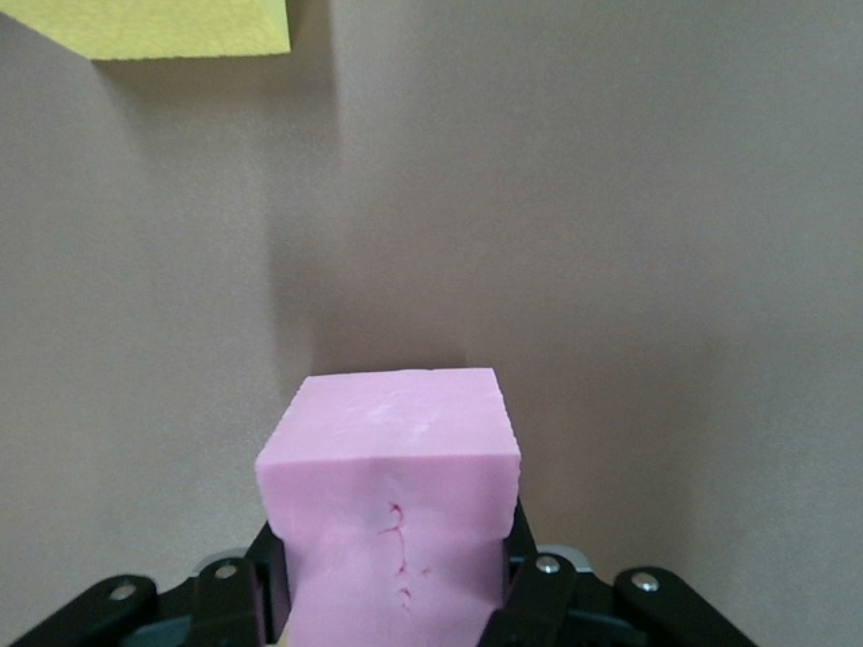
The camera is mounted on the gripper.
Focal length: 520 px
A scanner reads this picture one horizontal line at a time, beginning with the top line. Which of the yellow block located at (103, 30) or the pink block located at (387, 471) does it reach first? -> the yellow block
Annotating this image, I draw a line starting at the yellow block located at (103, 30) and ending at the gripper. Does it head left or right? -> right
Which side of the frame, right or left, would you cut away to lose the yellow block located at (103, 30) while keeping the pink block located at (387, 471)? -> left
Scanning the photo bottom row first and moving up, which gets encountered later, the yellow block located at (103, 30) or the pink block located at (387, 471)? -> the yellow block
